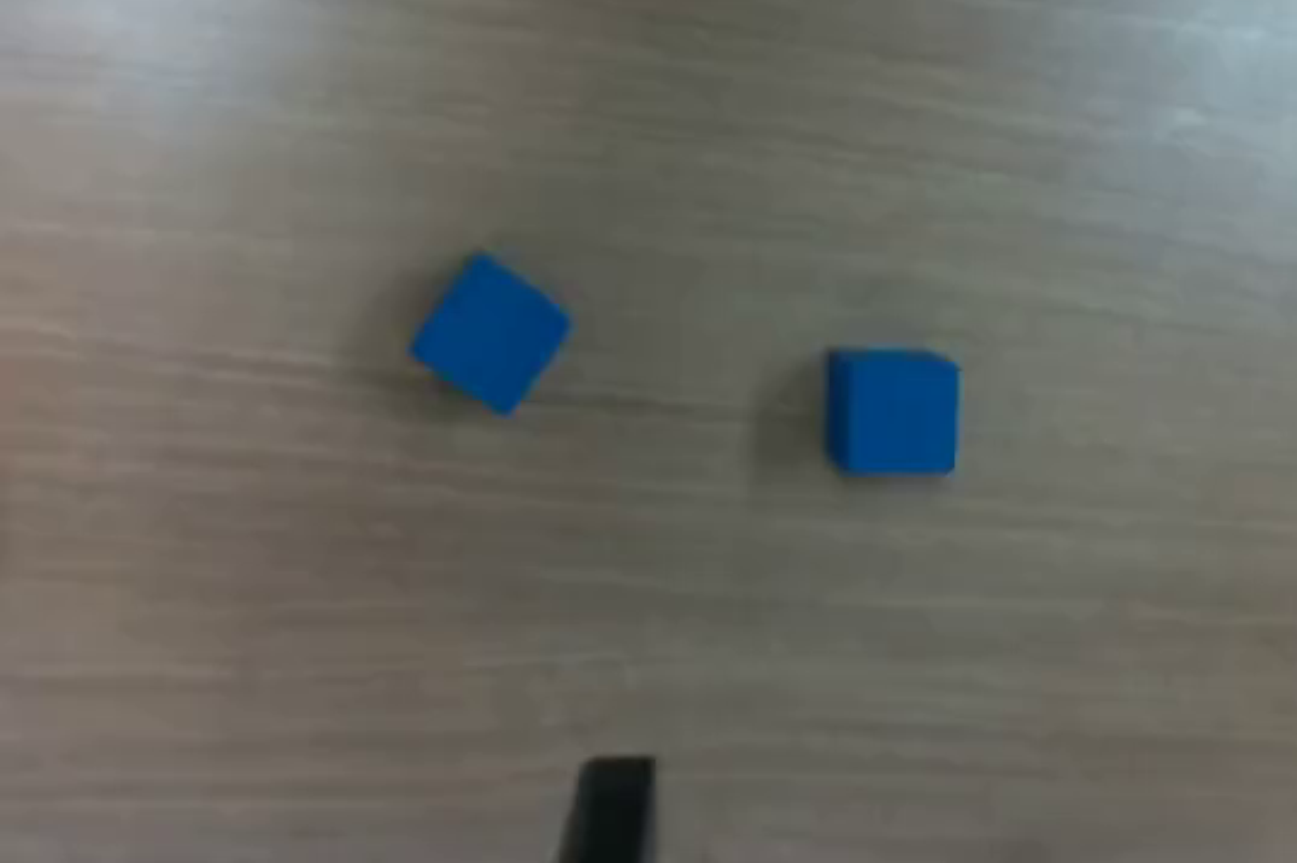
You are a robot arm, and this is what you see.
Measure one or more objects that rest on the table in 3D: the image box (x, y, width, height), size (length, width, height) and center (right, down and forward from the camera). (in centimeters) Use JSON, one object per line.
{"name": "blue cube", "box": [827, 350, 132, 125], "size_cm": [2.7, 2.7, 2.7], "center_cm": [5.5, -0.6, 34.1]}

